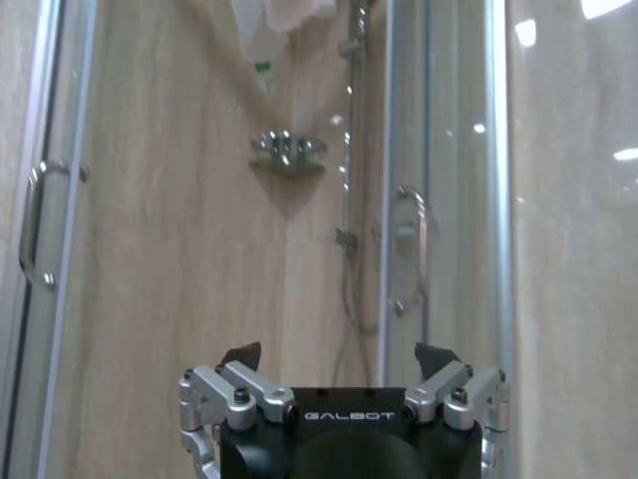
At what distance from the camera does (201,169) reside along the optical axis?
114.7 cm

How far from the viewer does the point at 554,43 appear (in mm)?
656

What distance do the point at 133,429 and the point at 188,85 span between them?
0.840 m

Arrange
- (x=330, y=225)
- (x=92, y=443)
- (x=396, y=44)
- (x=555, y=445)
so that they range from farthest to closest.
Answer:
(x=330, y=225)
(x=92, y=443)
(x=555, y=445)
(x=396, y=44)

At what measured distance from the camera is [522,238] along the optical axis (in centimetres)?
75.1

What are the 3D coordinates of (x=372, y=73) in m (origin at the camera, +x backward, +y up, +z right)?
(-1.150, 0.446, 0.182)

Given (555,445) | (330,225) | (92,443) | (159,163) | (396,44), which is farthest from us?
(330,225)

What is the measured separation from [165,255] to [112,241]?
0.153 metres

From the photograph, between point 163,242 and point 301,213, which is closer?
point 163,242

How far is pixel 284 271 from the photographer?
135.6cm

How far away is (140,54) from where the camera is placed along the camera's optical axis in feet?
3.275

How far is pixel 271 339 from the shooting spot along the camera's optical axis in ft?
4.258

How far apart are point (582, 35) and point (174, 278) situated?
1.149 meters

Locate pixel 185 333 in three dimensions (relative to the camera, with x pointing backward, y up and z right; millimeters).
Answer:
(-1073, -228, -446)

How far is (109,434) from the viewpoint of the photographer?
2.988 feet

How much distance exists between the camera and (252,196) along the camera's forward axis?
128.9 cm

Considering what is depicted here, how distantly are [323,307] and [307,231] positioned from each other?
25.1 centimetres

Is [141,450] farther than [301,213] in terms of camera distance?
No

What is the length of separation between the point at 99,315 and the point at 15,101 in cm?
45.1

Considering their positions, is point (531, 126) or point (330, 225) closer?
point (531, 126)

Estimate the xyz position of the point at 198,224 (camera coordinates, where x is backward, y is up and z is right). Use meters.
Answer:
(-1.128, 0.047, -0.423)

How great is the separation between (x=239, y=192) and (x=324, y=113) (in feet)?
1.334

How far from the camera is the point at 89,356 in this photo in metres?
0.881
